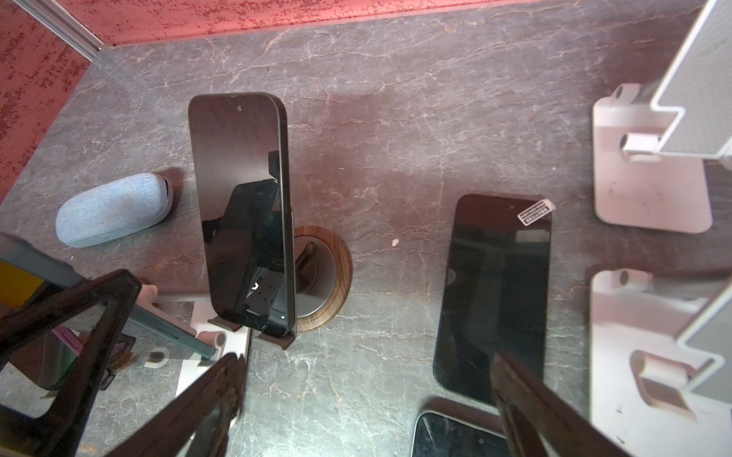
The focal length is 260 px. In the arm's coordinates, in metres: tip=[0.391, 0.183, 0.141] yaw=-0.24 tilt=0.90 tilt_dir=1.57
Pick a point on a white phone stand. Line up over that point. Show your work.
White phone stand: at (213, 344)
Going straight down, the gripper lands at: (404, 350)
Error right in the image ≈ -0.142 m
Error up in the image ≈ 0.005 m
Image right, in the arm's axes = (cos(yaw), sin(yaw)) = (cos(-0.24), sin(-0.24)) = (0.971, -0.238)
Image up, in the arm's axes = (-sin(yaw), cos(yaw)) = (0.238, 0.971)
Move = error right × image right + error up × image up = -0.142 × (0.971, -0.238) + 0.005 × (0.238, 0.971) = (-0.137, 0.039) m
Goal = tip + move = (0.391, 0.183) + (-0.137, 0.039) = (0.254, 0.222) m
Distance to move = √((-0.137)² + 0.039²) = 0.142 m
Already lined up (within 0.02 m)? 0.142 ≥ 0.02, so no
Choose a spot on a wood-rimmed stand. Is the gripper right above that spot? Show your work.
Wood-rimmed stand: at (336, 277)
Going straight down, the gripper lands at: (404, 350)
Error right in the image ≈ -0.055 m
Error up in the image ≈ 0.057 m
Image right, in the arm's axes = (cos(yaw), sin(yaw)) = (cos(-0.24), sin(-0.24)) = (0.971, -0.238)
Image up, in the arm's axes = (-sin(yaw), cos(yaw)) = (0.238, 0.971)
Move = error right × image right + error up × image up = -0.055 × (0.971, -0.238) + 0.057 × (0.238, 0.971) = (-0.040, 0.068) m
Goal = tip + move = (0.391, 0.183) + (-0.040, 0.068) = (0.351, 0.251) m
Distance to move = √((-0.040)² + 0.068²) = 0.079 m
Lined up (within 0.02 m)? 0.079 ≥ 0.02, so no
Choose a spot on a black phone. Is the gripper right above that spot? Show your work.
Black phone: at (241, 206)
Going straight down, the gripper lands at: (404, 350)
Error right in the image ≈ -0.084 m
Error up in the image ≈ 0.082 m
Image right, in the arm's axes = (cos(yaw), sin(yaw)) = (cos(-0.24), sin(-0.24)) = (0.971, -0.238)
Image up, in the arm's axes = (-sin(yaw), cos(yaw)) = (0.238, 0.971)
Move = error right × image right + error up × image up = -0.084 × (0.971, -0.238) + 0.082 × (0.238, 0.971) = (-0.062, 0.100) m
Goal = tip + move = (0.391, 0.183) + (-0.062, 0.100) = (0.329, 0.283) m
Distance to move = √((-0.062)² + 0.100²) = 0.118 m
Lined up (within 0.02 m)? 0.118 ≥ 0.02, so no
